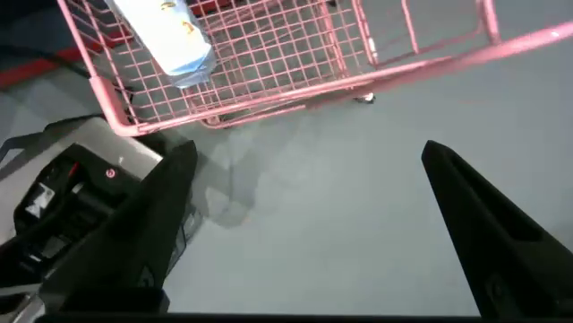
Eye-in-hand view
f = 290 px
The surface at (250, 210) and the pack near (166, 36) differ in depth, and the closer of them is the pack near (166, 36).
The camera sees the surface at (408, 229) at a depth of 1219 mm.
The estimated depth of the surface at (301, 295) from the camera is 1232 mm.
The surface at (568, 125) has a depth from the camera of 1231 mm.
